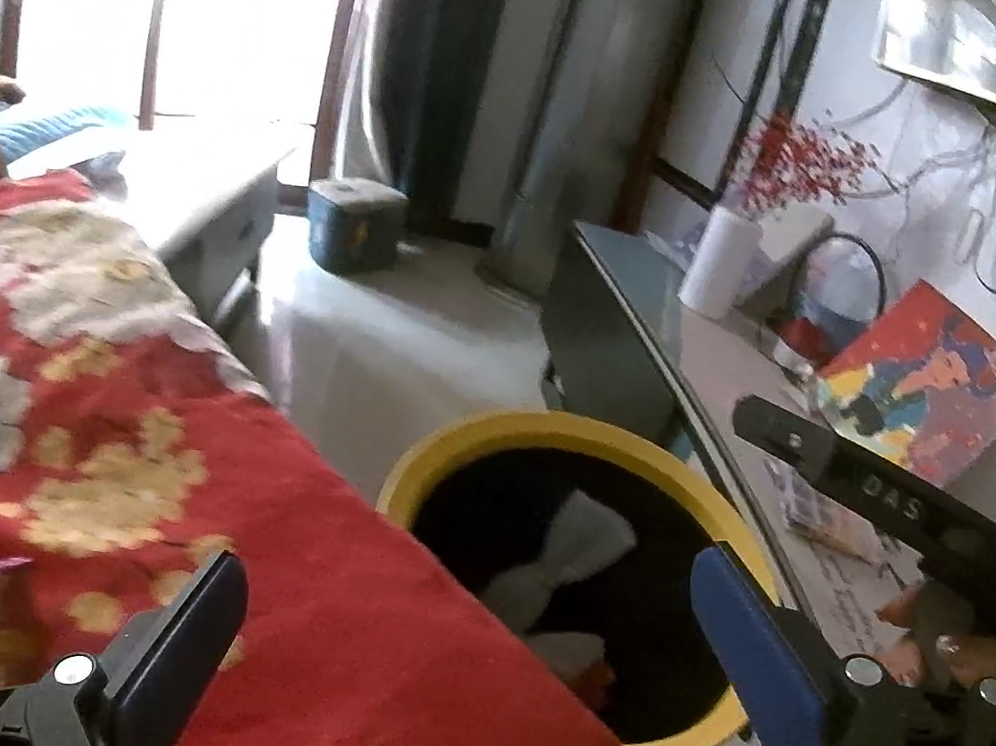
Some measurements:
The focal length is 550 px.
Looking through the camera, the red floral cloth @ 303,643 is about 0.170 m away.
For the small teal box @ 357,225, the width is 0.309 m.
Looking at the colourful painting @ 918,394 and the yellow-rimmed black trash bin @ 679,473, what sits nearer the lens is the yellow-rimmed black trash bin.
